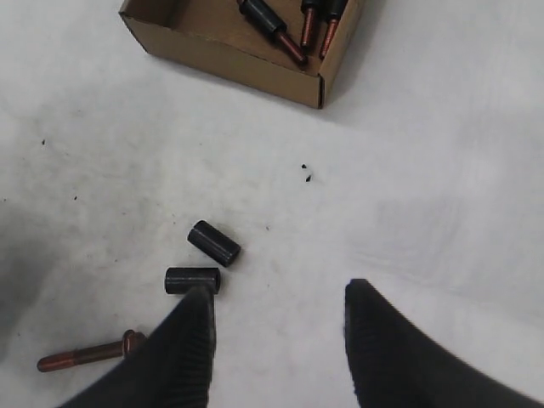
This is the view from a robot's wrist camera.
Pixel (103, 101) appears at a camera distance of 32.1 cm.
From where the picture was taken, pixel (128, 139) is about 31.3 cm away.
Taking depth into account, pixel (128, 139) and pixel (100, 300) are 11.6 cm apart.
The direct distance between pixel (332, 201) and pixel (25, 251) works out to 22.1 cm.
The distance between the camera and pixel (25, 251) comes out to 29.9 cm.
Pixel (332, 201) has a depth from the camera of 29.3 cm.
Pixel (380, 25) lies at a distance from pixel (103, 101) of about 22.0 cm.
